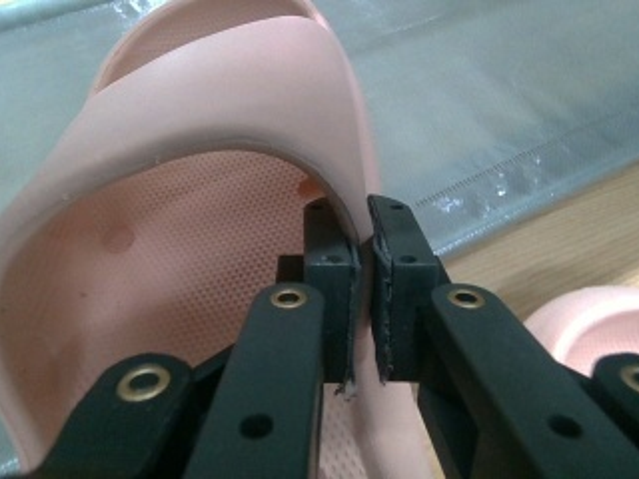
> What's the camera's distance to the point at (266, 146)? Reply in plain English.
Looks like 8.2 centimetres.
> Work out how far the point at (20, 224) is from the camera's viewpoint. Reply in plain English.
Roughly 7.9 centimetres from the viewpoint.
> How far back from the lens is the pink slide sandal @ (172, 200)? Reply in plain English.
Approximately 14.6 centimetres.
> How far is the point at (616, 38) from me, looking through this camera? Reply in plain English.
Somewhere near 25.3 centimetres.
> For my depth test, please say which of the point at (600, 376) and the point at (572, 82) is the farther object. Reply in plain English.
That's the point at (572, 82).
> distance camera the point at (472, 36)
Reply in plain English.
Roughly 25.4 centimetres.
